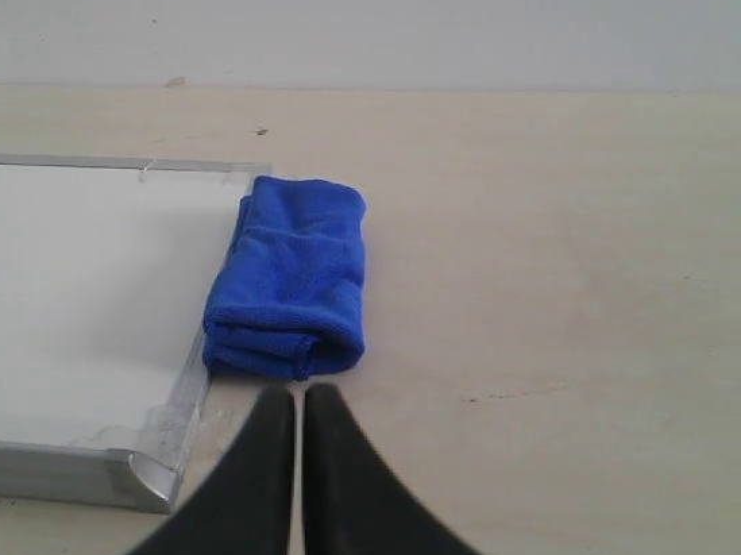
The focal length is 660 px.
Input: Does the cloth measure wider than 4.3 centimeters across? Yes or no?
Output: yes
